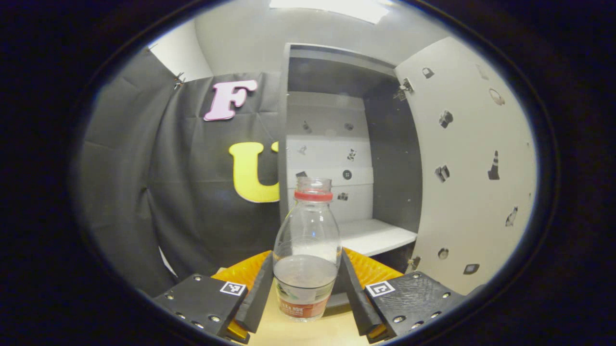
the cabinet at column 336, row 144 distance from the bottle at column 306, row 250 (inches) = 22
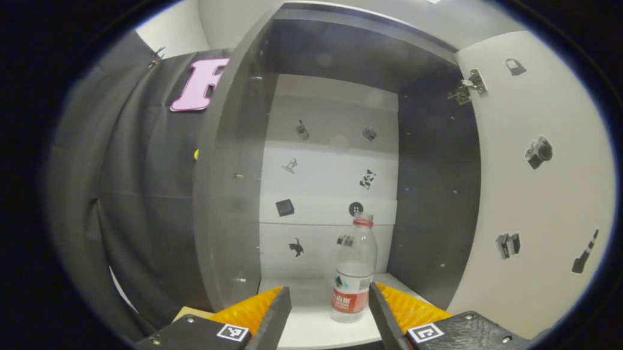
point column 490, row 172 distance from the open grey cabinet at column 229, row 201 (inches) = 15
